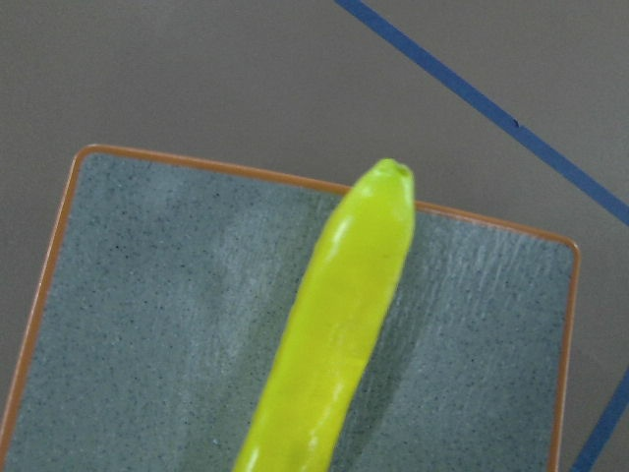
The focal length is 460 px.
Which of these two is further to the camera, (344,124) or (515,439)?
(344,124)

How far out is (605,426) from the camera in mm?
252

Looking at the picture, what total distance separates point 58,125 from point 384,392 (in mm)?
210

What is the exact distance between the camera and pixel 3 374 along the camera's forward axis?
0.720 ft

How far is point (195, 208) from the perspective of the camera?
7.32 inches

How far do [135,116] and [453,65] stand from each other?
0.595 feet

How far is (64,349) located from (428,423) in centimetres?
15.0

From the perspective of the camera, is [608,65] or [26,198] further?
[608,65]

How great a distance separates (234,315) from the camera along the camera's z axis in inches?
7.68

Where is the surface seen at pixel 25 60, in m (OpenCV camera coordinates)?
(-0.152, -0.094, 0.239)

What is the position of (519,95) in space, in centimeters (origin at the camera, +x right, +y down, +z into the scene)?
(12.1, -8.4, 26.8)

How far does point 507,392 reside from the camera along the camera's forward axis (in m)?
0.192

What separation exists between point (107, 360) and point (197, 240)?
5.9 cm

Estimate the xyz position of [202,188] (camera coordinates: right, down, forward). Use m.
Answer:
(-0.045, -0.020, 0.184)

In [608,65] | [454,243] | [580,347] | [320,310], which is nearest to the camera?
[320,310]

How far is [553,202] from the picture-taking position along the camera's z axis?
0.263 m

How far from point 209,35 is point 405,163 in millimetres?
129

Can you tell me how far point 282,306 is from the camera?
0.643ft

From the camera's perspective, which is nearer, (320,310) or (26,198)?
(320,310)

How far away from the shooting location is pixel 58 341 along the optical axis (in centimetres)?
17.3

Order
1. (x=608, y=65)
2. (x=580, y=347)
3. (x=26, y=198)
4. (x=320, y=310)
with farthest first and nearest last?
1. (x=608, y=65)
2. (x=580, y=347)
3. (x=26, y=198)
4. (x=320, y=310)

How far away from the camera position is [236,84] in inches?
9.85

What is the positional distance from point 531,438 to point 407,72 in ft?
0.643
